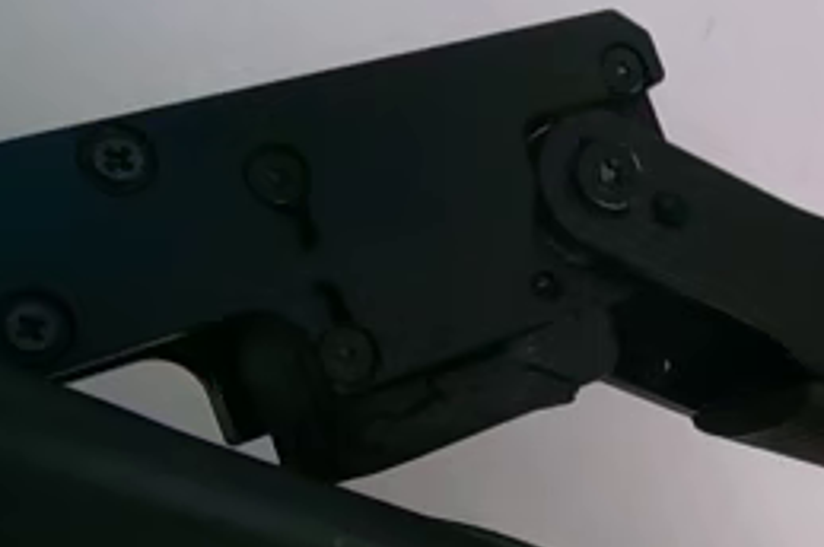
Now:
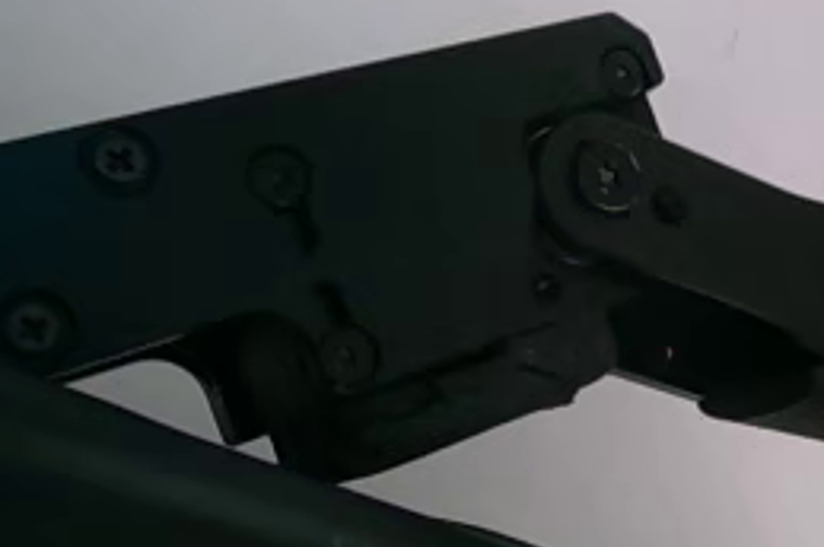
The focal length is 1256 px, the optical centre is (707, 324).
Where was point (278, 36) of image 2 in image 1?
[253, 11]
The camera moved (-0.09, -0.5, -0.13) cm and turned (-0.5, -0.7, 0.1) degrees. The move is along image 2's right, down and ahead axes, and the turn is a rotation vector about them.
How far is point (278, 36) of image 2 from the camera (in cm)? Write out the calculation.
Same point in image 1: (253, 11)
Lens distortion: small
Without the rotation = (253, 11) rotated by (0.5, 0.7, -0.1) degrees = (269, 1)
Disparity in y = 1 - 36 = -35 px
Pixels from centre = 1 - 324 = -323 px
Depth = (focal length * move down - pixels from centre * move ahead) / disparity = (1256 * (-0.5) - (-323) * (-0.13)) / (-35) = (-628 - 41.99) / (-35) = -669.99 / (-35) = 19.1 cm
